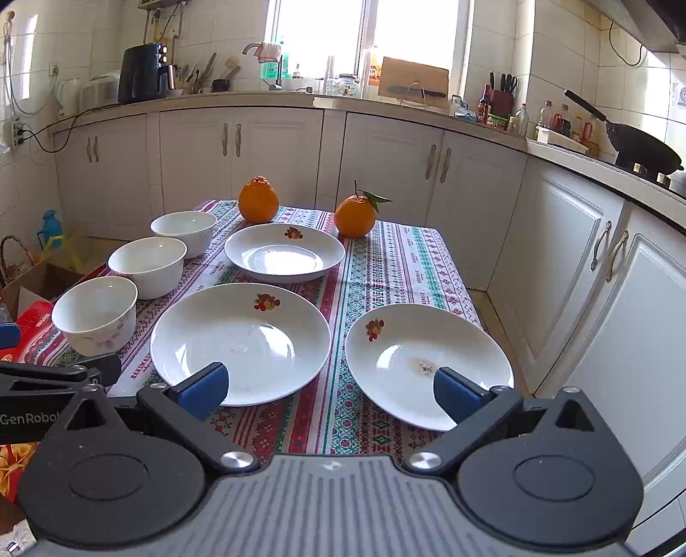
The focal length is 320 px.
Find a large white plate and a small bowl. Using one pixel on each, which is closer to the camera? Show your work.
Large white plate: at (284, 254), depth ≈ 51.5 cm
Small bowl: at (141, 254), depth ≈ 40.0 cm
Depths: 40.0 < 51.5
Closer: small bowl
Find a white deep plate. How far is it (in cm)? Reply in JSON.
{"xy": [394, 358], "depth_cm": 34.0}
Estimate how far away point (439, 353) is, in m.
0.353
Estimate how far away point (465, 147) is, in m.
1.076
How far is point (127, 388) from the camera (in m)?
0.256
